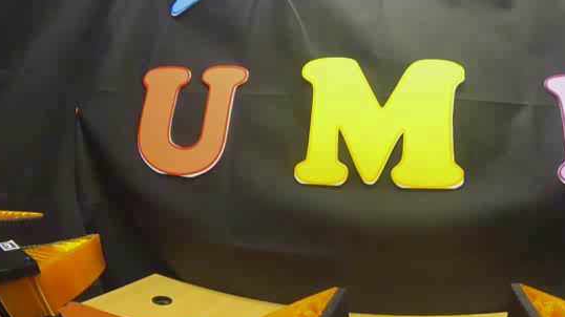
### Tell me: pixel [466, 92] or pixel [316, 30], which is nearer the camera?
Pixel [466, 92].

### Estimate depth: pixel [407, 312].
The camera is 0.677 m from pixel [407, 312].

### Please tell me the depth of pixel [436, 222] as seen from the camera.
Maybe 0.628 m.

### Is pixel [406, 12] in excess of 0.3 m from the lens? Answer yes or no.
yes

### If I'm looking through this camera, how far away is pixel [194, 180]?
Pixel [194, 180] sits about 0.810 m away.

